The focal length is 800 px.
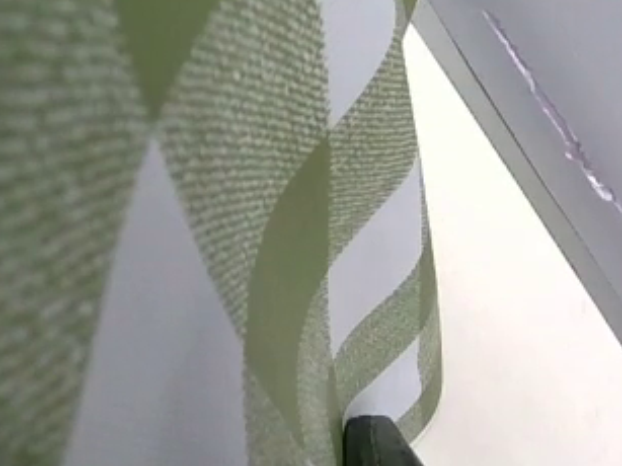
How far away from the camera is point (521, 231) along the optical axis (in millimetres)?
324

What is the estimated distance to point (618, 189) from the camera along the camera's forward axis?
0.350 m

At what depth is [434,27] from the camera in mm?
313

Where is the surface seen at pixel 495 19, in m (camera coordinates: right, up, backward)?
(0.075, 0.086, -0.332)

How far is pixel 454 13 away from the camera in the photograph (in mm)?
322

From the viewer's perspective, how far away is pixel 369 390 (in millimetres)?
138

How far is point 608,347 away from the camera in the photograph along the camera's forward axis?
34.6 centimetres

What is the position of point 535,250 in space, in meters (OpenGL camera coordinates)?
(0.093, -0.008, -0.327)

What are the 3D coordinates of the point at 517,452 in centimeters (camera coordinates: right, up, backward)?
(8.2, -8.7, -30.5)

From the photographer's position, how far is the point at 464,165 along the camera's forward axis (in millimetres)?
312

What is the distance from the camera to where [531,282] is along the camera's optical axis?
1.060ft

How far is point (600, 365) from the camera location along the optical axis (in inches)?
13.45
